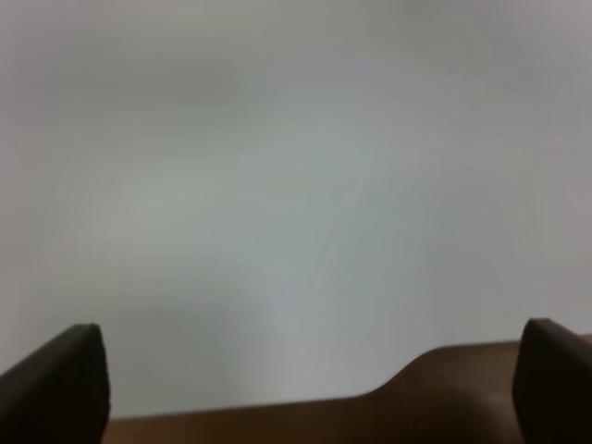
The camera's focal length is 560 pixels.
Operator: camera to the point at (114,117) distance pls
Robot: About 377 millimeters
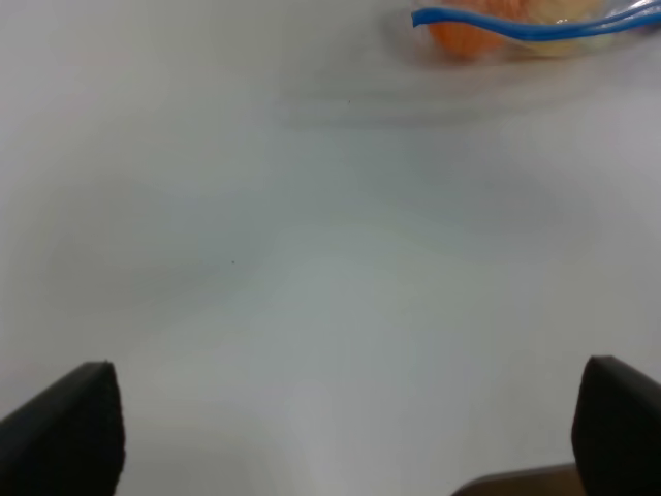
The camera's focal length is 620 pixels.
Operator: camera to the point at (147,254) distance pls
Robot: About 446 millimeters
